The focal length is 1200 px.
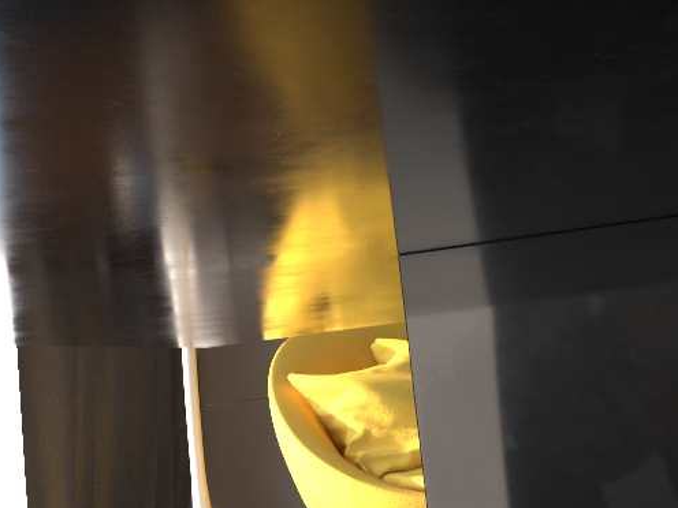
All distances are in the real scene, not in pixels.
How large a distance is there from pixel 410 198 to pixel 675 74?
0.16 m

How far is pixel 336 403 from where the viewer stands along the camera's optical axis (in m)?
3.73

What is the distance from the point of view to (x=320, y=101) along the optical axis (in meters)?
0.27

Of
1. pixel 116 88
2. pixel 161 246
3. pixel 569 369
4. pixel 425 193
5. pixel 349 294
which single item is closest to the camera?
pixel 116 88

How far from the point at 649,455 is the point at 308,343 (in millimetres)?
3571

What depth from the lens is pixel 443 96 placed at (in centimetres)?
28

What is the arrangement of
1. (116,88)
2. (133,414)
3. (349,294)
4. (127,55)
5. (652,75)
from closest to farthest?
(127,55) → (116,88) → (652,75) → (349,294) → (133,414)

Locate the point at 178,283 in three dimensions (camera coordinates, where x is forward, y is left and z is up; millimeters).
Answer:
(619, 80, -15)

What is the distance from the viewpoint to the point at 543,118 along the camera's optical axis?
1.03 feet

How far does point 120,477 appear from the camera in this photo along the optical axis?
5156mm

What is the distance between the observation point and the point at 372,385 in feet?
12.1

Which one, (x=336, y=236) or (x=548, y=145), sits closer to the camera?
(x=548, y=145)

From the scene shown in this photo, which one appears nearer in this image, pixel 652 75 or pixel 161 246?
pixel 652 75

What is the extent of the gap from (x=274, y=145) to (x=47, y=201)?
8 cm

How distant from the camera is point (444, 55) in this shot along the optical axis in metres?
0.24

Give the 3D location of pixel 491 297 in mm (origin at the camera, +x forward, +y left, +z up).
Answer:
(581, -74, -21)

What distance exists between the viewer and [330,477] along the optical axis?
135 inches

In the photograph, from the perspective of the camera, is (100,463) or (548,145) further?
(100,463)

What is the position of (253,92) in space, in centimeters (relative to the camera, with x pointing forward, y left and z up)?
(26, 2, 3)

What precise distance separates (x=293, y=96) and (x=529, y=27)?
0.06 meters

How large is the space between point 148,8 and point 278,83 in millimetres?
57

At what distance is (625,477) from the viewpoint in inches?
21.8

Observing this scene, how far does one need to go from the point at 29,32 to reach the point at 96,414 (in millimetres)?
5054
